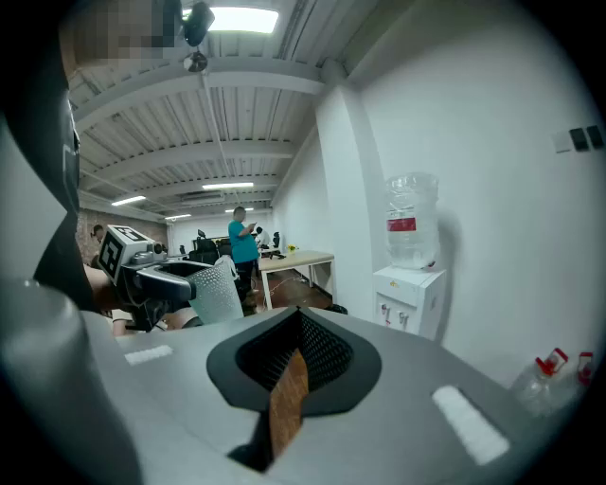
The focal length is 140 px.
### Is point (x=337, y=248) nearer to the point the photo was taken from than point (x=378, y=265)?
no

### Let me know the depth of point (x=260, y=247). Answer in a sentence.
From where the picture was taken, point (x=260, y=247) is about 3.45 m away.

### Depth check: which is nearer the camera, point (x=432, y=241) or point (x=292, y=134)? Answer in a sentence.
Point (x=432, y=241) and point (x=292, y=134) differ in depth, and the closer of them is point (x=432, y=241).

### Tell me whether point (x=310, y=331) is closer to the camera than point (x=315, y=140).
yes

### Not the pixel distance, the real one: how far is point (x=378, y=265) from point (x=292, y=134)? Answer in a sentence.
The distance from point (x=378, y=265) to point (x=292, y=134) is 2.94 m.

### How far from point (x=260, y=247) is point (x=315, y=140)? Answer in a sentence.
The straight-line distance between point (x=315, y=140) and point (x=260, y=247) is 2.60 m.

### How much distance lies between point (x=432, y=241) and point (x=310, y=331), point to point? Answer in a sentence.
The straight-line distance between point (x=432, y=241) and point (x=310, y=331) is 0.77 m.

